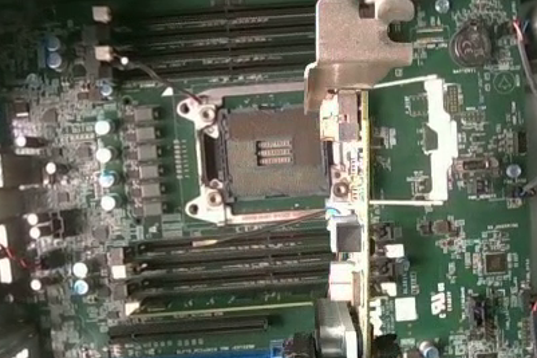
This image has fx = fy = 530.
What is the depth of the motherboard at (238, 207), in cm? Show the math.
Actual size ≈ 28.3 cm
Edges: (20, 228), (520, 182)
Apparent size = √((520 - 20)² + (228 - 182)²) = 502 px
Depth = focal length × actual size / apparent size = 530 × 28.3 / 502 = 29.9 cm
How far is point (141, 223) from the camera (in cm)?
29.7
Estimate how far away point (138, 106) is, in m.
0.291
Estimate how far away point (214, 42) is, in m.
0.291
